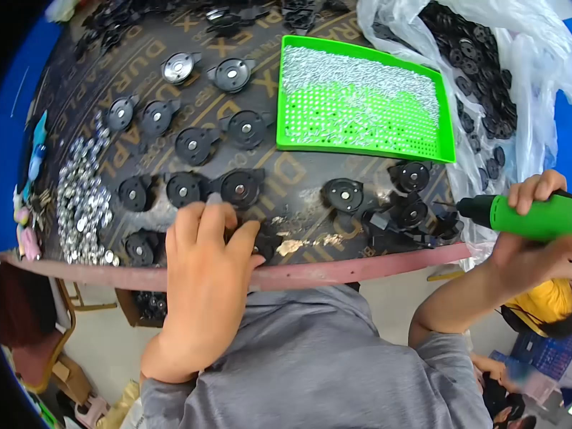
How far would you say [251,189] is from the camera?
0.772 feet

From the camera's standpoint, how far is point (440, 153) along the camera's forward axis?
0.838ft

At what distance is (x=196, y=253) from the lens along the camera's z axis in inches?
6.25

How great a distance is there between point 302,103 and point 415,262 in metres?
0.267

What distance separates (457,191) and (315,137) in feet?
0.786

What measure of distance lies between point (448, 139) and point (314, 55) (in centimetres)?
21.9

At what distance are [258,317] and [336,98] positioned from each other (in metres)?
0.321

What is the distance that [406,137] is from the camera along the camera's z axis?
25.2cm

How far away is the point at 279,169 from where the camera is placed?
25.4 centimetres

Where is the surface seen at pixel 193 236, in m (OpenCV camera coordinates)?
(-0.074, 0.017, 0.163)

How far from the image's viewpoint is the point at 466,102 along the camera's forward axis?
265mm

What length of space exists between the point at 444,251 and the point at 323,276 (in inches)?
7.96

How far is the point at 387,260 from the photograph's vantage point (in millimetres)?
269

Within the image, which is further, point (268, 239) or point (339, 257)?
point (339, 257)

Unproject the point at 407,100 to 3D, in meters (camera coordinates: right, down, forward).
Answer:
(0.169, -0.166, 0.247)

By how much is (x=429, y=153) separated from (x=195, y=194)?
31.2 cm

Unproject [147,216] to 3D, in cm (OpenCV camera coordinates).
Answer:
(-17.8, 0.3, 24.0)

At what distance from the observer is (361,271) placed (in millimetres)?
262

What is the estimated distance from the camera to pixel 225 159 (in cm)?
24.8
